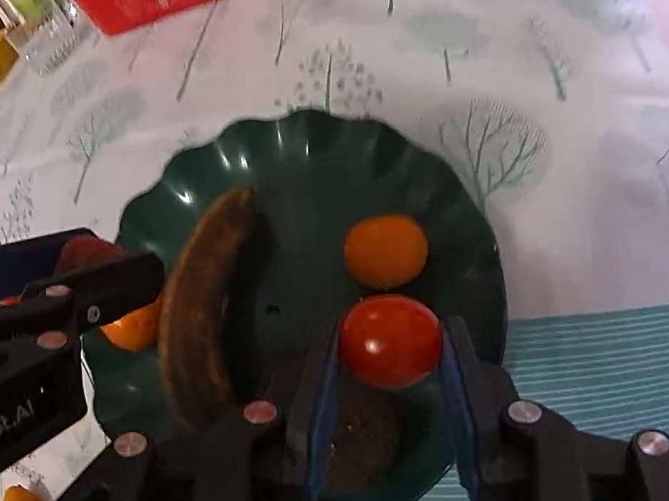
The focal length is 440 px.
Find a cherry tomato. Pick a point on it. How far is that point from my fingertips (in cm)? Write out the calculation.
Where the fingertips would meet: pixel (393, 335), depth ≈ 12.9 cm
Cherry tomato: pixel (389, 337), depth ≈ 10.5 cm
Ahead = object depth - fingertip depth = 10.5 - 12.9 = -2.4 cm
Right of the fingertips ≈ -0.1 cm
Down from the fingertips ≈ -0.6 cm
Total distance = √(ahead² + right² + down²) = √((-2.4)² + (-0.1)² + (-0.6)²) = 2.5 cm
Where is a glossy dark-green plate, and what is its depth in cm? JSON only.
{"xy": [318, 171], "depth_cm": 25.2}
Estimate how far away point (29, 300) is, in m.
0.078
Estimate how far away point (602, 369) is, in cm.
19.1
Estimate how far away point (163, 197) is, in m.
0.251
